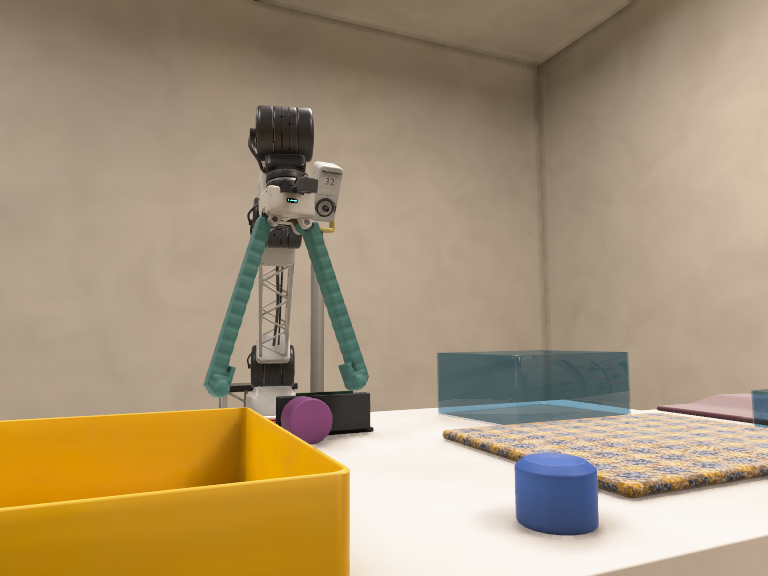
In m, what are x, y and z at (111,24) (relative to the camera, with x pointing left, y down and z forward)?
(1.742, -1.684, 3.591)

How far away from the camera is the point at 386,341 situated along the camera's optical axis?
4.180 metres

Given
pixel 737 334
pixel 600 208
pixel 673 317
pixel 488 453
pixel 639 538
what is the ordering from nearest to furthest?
pixel 639 538 < pixel 488 453 < pixel 737 334 < pixel 673 317 < pixel 600 208

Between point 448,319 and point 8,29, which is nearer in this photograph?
point 8,29

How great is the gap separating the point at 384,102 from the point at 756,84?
2420 millimetres

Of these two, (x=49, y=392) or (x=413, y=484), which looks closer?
(x=413, y=484)

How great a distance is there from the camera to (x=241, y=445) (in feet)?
1.931

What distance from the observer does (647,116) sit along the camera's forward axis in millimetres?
3883

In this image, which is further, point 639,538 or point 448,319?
point 448,319

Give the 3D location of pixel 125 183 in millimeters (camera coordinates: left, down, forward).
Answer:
(1632, -660, 3547)

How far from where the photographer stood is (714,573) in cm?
43.3

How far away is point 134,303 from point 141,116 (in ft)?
3.956

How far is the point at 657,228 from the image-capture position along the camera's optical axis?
3.782 metres

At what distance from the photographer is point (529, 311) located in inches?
186.28

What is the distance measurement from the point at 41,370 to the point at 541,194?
3950 millimetres

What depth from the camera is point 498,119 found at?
476.7 centimetres

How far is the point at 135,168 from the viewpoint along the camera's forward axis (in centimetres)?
357.8

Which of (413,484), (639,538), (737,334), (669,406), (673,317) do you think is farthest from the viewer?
(673,317)

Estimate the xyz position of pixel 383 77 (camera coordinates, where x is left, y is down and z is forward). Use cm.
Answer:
(0.4, -163.1, 435.5)

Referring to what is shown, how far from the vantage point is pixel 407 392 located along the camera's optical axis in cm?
421.4

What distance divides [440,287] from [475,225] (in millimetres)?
617

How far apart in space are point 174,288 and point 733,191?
346.3cm

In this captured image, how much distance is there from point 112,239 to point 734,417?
3.381 metres
